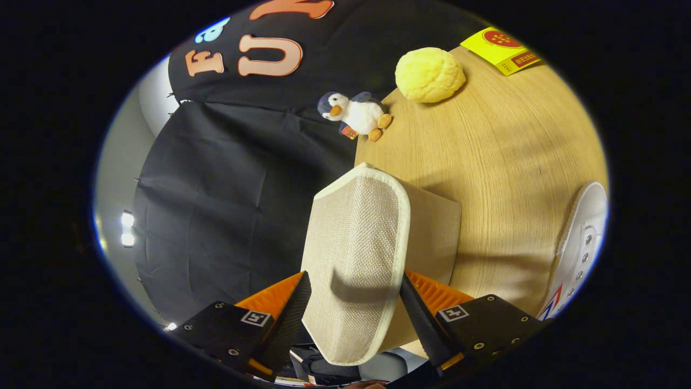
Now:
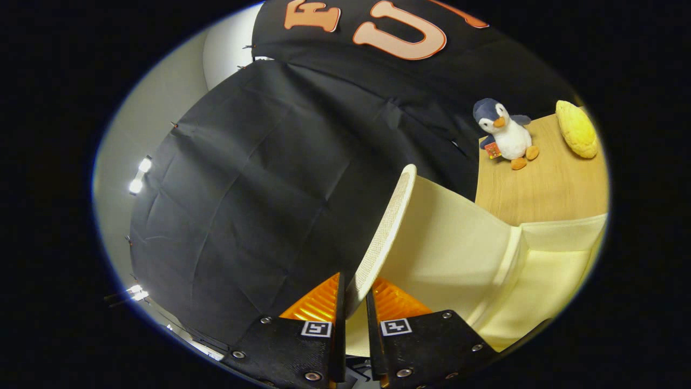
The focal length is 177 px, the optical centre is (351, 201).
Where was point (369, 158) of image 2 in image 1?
[281, 164]
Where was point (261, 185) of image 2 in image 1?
[210, 208]
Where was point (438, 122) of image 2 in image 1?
hidden
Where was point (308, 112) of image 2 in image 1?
[227, 142]
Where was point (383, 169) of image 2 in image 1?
[292, 168]
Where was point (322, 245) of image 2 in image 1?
[266, 241]
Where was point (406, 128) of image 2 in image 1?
[307, 130]
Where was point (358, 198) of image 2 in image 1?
[280, 199]
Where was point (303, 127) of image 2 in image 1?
[227, 155]
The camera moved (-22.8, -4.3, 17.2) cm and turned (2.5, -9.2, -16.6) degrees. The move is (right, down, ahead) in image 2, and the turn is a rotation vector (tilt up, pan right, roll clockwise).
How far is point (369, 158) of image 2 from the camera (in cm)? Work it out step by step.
In image 1: (281, 164)
Lens distortion: too large to triangulate
Estimated depth ≈ 73.2 cm
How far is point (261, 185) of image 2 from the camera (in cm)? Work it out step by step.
In image 1: (210, 208)
Lens distortion: too large to triangulate
Estimated depth ≈ 61.4 cm
